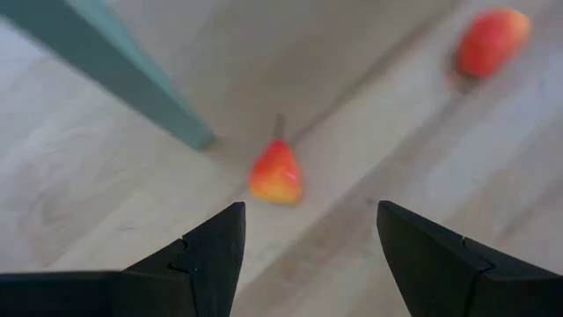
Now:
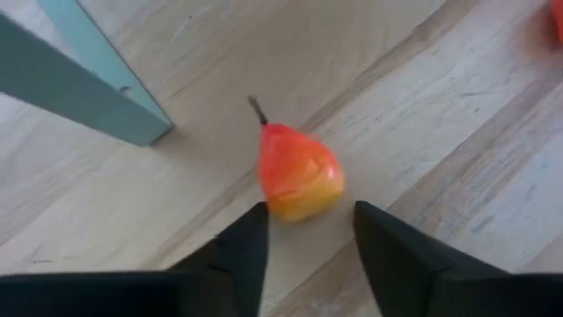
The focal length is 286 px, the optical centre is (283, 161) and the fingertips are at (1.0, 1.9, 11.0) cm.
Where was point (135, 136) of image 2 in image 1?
[189, 139]
